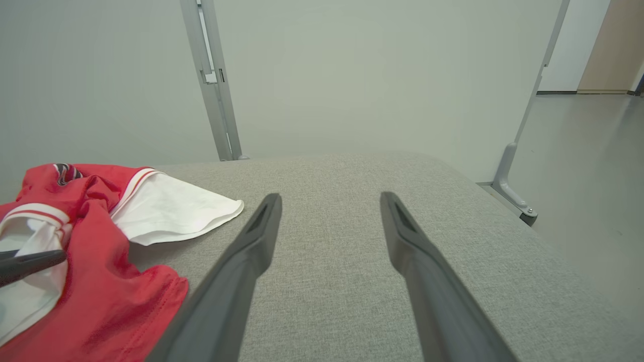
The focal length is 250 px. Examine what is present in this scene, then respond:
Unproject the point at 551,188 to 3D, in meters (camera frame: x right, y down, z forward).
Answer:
(1.077, 0.040, 1.108)

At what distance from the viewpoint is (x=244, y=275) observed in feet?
0.231

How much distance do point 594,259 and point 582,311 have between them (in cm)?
82.6

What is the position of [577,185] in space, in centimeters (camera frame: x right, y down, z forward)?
(124.3, 2.4, 113.5)

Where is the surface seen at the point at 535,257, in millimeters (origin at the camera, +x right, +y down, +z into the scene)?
(237, 86, 264)

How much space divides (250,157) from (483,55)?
2.607ft

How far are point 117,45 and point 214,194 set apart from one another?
0.592 m

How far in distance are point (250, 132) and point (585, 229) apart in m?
1.244

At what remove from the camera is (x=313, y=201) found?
1.124 feet

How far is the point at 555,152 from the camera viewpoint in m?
1.435

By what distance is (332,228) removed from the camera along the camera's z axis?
294 mm

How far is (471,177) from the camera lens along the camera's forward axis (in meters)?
0.950

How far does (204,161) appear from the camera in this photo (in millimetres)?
789

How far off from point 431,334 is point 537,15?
1.020 m

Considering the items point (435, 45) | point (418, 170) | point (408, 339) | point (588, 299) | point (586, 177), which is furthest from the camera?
point (586, 177)

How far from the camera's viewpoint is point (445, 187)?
0.391 metres

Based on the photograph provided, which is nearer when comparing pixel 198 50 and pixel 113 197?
pixel 113 197

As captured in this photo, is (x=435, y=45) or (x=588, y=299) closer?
(x=588, y=299)

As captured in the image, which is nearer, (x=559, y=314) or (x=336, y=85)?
(x=559, y=314)

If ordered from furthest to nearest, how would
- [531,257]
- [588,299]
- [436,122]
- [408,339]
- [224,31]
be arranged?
[436,122], [224,31], [531,257], [588,299], [408,339]

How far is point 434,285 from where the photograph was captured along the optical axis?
0.214ft

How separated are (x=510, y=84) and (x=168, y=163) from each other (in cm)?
113.6

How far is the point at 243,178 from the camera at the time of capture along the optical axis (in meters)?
0.405
